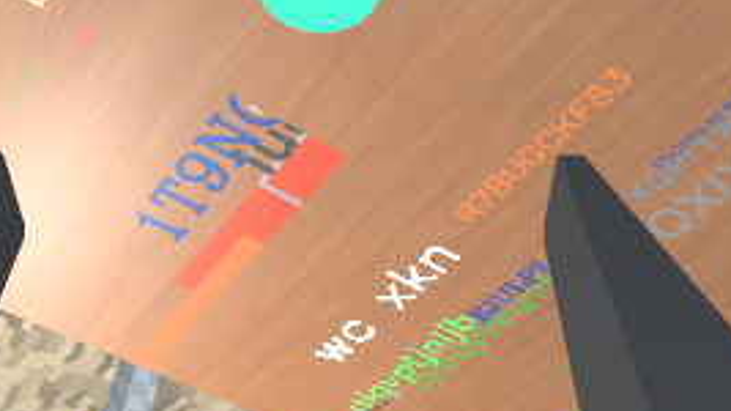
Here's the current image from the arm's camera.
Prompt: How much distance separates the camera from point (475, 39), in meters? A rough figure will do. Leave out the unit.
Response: 0.40

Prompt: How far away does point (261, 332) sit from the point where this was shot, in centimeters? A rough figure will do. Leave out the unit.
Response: 56

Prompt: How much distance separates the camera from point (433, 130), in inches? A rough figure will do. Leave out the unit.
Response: 17

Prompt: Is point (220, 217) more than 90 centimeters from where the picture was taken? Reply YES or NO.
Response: NO.

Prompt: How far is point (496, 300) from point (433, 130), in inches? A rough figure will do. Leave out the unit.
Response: 6

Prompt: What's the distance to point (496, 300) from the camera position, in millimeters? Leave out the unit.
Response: 531

